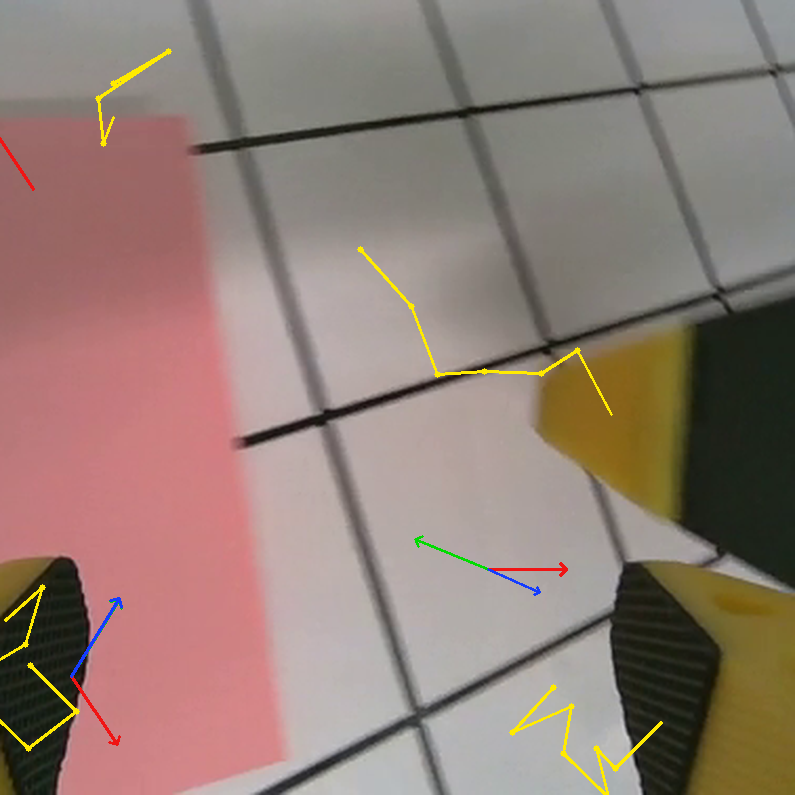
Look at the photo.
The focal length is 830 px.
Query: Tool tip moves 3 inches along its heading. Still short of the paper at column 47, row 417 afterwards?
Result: Yes
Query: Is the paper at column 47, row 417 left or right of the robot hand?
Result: Left
